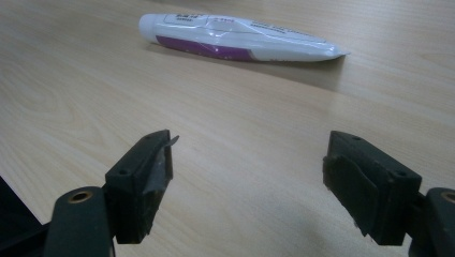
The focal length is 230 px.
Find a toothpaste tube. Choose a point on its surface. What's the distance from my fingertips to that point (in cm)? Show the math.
Where the fingertips would meet: at (245, 141), depth: about 11.2 cm
Toothpaste tube: at (228, 38), depth: about 20.3 cm
Ahead = object depth - fingertip depth = 20.3 - 11.2 = 9.1 cm
Right of the fingertips: about -0.8 cm
Down from the fingertips: about -8.5 cm
Distance = sqrt(ahead^2 + right^2 + down^2) = sqrt(9.1^2 + (-0.8)^2 + (-8.5)^2) = 12.5 cm
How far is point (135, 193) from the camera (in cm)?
6.5
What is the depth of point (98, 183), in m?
0.164
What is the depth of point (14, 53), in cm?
28.9
